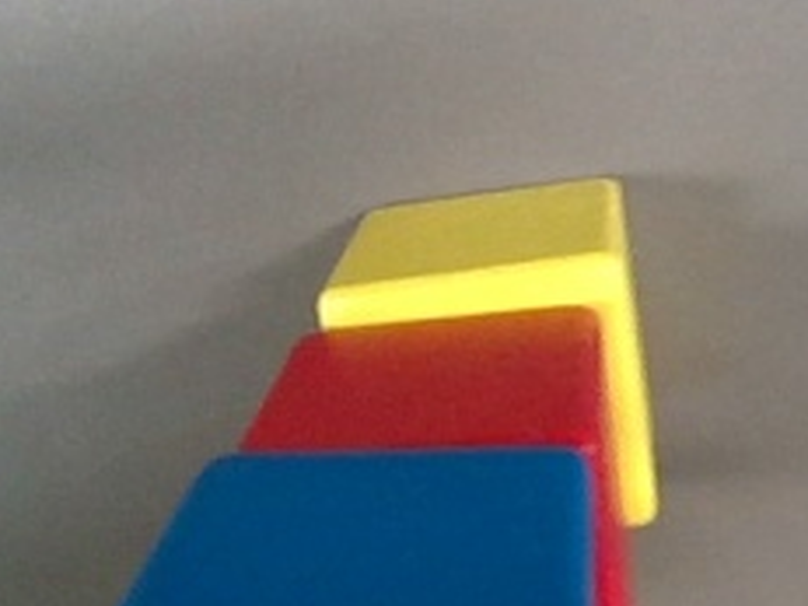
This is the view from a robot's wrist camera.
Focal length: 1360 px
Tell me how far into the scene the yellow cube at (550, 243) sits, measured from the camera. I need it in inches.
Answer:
It's roughly 8.8 inches from the lens.
